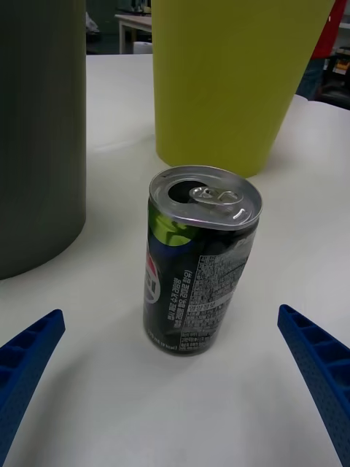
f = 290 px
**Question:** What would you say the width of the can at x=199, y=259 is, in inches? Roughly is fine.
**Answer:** 2 in.

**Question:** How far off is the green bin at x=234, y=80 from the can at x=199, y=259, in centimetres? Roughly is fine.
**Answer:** 23 cm.

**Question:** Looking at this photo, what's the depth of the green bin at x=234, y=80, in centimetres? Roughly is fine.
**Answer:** 28 cm.

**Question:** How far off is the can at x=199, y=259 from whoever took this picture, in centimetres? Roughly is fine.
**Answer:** 12 cm.

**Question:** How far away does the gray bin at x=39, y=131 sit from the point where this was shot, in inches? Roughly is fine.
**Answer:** 6 in.

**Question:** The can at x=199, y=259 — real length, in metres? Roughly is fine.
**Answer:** 0.11 m.

